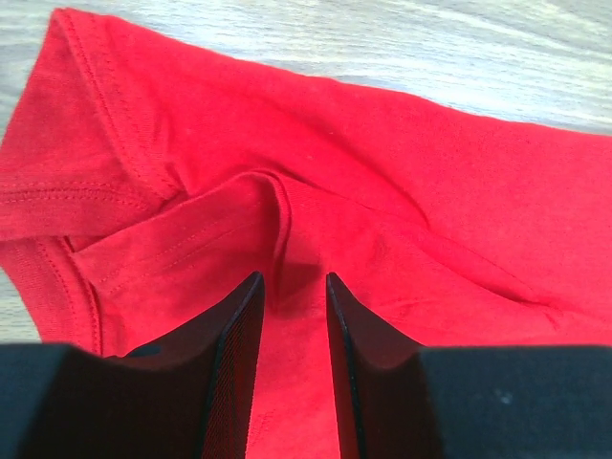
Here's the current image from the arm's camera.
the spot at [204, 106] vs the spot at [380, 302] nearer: spot at [204, 106]
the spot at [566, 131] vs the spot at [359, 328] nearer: spot at [359, 328]
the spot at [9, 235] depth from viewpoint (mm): 142
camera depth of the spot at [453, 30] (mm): 155
